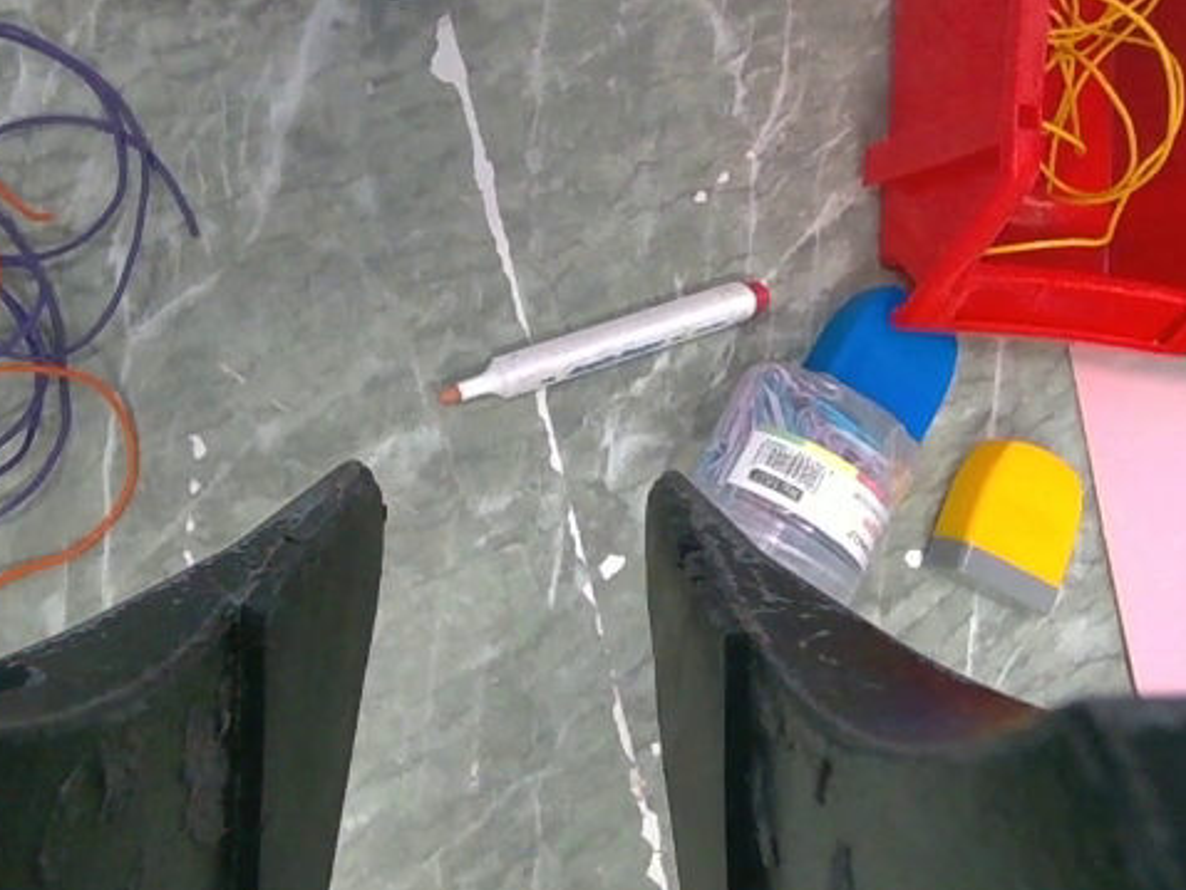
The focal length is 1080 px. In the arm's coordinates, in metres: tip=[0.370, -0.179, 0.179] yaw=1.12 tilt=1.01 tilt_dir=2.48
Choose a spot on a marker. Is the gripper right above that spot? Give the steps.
Marker: at (730, 303)
Spot straight below the gripper: (345, 466)
Error right in the picture ≈ 0.118 m
Error up in the picture ≈ 0.053 m
Picture right, in the arm's axes = (cos(yaw), sin(yaw)) = (cos(1.12), sin(1.12)) = (0.436, 0.900)
Picture up, in the arm's axes = (-sin(yaw), cos(yaw)) = (-0.900, 0.436)
Move = error right * picture right + error up * picture up = 0.118 * (0.436, 0.900) + 0.053 * (-0.900, 0.436) = (0.004, 0.129) m
Goal = tip + move = (0.370, -0.179) + (0.004, 0.129) = (0.374, -0.050) m
Length of the move = sqrt(0.004^2 + 0.129^2) = 0.129 m
Lined up (within 0.02 m)? 0.129 >= 0.02, so no
